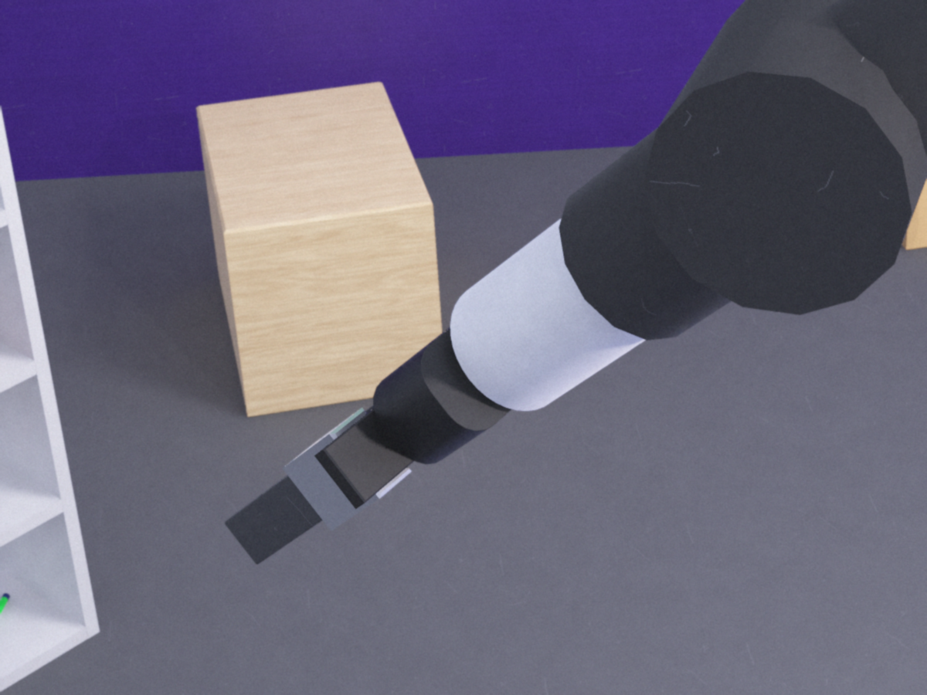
Q: What's the range from the camera to the surface at (x=379, y=448)?
A: About 0.59 meters.
Q: How far is the surface at (x=49, y=266) from where the picture was taken?
A: About 3.39 meters.
Q: Tell me the distance from the camera to the surface at (x=714, y=498).
A: About 2.73 meters.
Q: the depth at the surface at (x=879, y=639)?
A: About 2.47 meters.
Q: Which one is deeper in the image, the surface at (x=739, y=113) or the surface at (x=692, y=540)?
A: The surface at (x=692, y=540).
